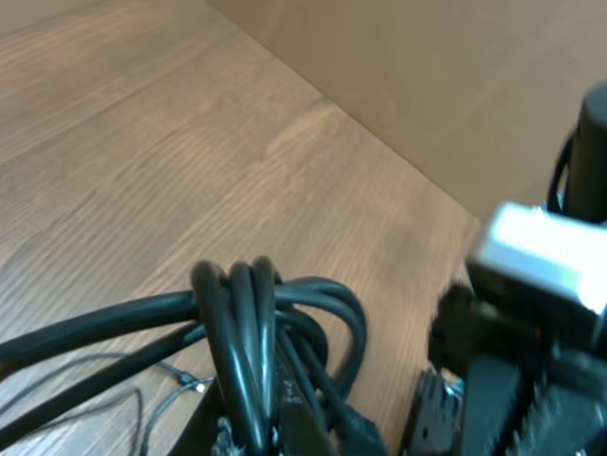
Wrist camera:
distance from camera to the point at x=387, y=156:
0.886 m.
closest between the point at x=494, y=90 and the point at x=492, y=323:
The point at x=492, y=323.
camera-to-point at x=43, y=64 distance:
0.596 m.
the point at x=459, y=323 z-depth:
0.199 m.
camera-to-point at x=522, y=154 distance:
0.814 m.
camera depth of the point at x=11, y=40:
0.590 m.
